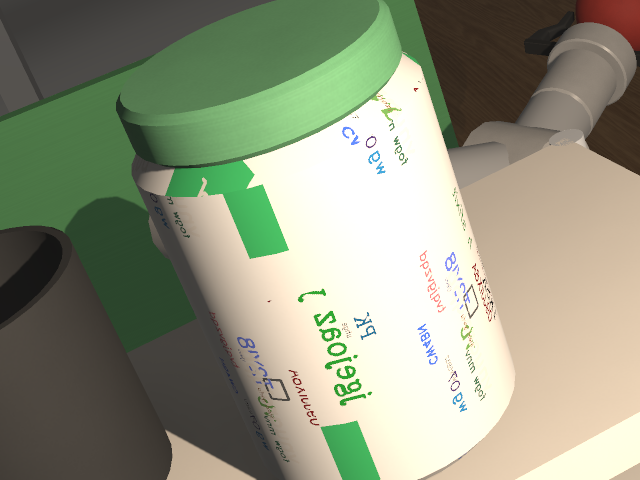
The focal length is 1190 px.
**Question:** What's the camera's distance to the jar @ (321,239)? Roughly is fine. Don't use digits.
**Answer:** Twenty-nine centimetres.

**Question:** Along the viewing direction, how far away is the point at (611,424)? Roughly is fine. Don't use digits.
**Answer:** Thirty-three centimetres.

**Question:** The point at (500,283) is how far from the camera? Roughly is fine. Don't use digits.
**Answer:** Forty-one centimetres.

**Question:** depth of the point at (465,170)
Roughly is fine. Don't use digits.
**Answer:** Eighty-eight centimetres.

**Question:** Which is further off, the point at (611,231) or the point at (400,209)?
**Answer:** The point at (611,231).

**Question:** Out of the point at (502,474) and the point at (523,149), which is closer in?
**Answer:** The point at (502,474).

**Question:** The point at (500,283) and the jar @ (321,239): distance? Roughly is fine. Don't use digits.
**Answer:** Thirteen centimetres.

